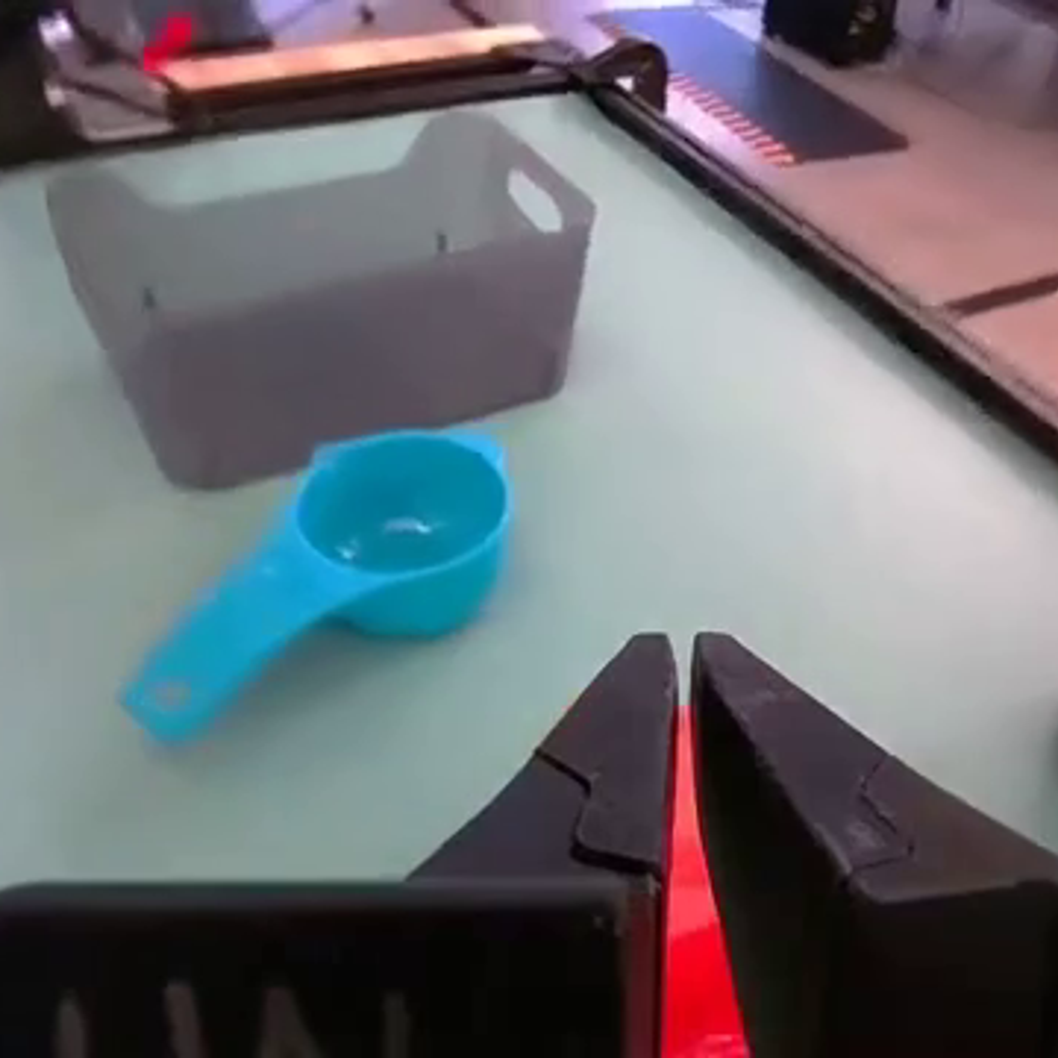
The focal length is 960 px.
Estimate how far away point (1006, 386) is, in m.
0.425
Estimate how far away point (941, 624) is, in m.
0.342
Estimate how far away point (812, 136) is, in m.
2.686
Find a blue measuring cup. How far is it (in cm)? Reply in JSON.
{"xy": [415, 518], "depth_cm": 35.0}
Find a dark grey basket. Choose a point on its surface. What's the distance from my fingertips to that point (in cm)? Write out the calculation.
Where the fingertips would meet: pixel (696, 689), depth ≈ 10.9 cm
Dark grey basket: pixel (336, 310), depth ≈ 33.9 cm
Forward = object depth - fingertip depth = 33.9 - 10.9 = 23.0 cm
Right of the fingertips ≈ -10.5 cm
Down from the fingertips ≈ -9.5 cm
Straight-line distance = sqrt(forward^2 + right^2 + down^2) = sqrt(23.0^2 + (-10.5)^2 + (-9.5)^2) = 27.0 cm
